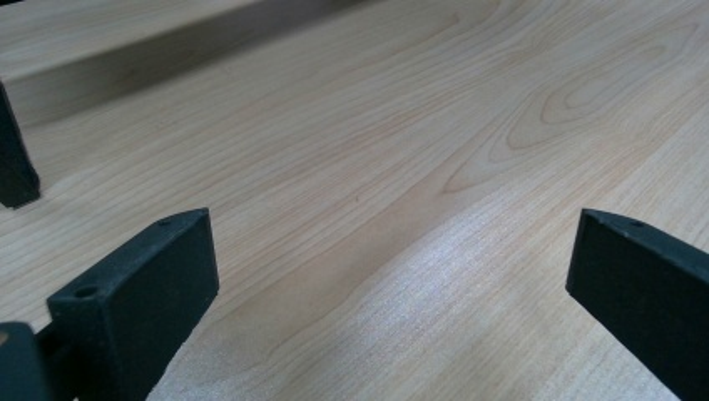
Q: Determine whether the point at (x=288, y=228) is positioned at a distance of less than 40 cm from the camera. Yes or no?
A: yes
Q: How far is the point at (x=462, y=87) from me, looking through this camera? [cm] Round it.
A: 24 cm
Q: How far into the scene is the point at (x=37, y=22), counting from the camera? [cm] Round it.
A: 34 cm
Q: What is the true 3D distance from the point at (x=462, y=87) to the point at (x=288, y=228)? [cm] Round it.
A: 15 cm
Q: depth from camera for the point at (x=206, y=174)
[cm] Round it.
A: 19 cm
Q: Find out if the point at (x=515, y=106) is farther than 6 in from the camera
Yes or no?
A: yes
